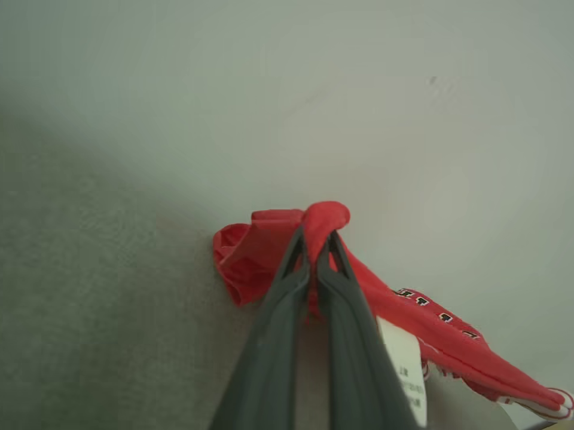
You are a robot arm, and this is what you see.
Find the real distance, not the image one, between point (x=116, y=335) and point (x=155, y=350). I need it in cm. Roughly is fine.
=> Estimated: 2 cm.
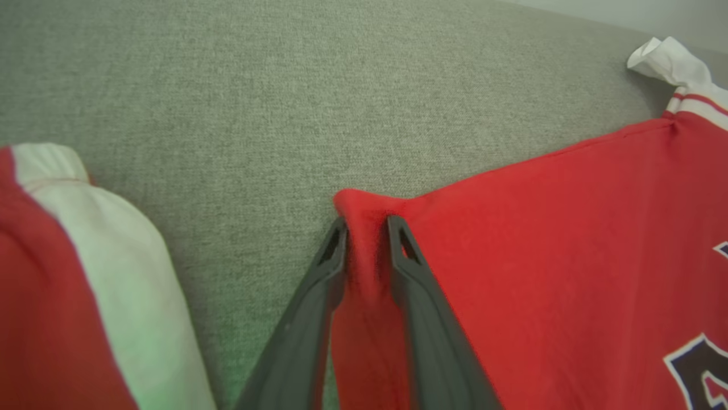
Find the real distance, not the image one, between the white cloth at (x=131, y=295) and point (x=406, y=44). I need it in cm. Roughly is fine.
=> Estimated: 15 cm.
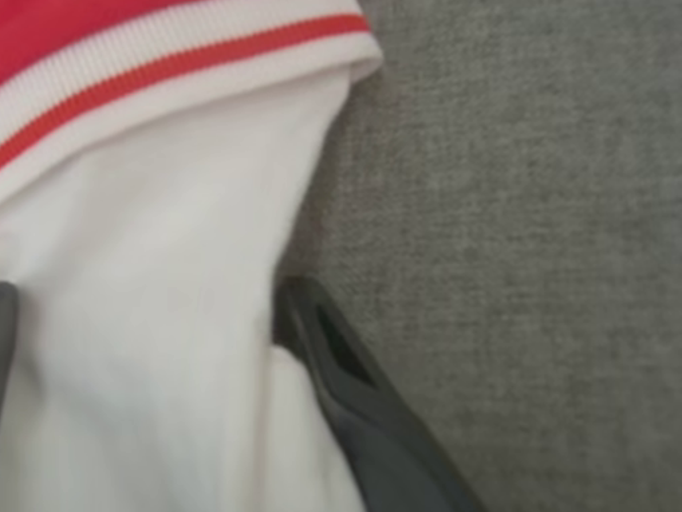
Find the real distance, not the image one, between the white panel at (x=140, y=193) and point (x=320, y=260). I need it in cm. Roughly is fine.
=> Estimated: 3 cm.
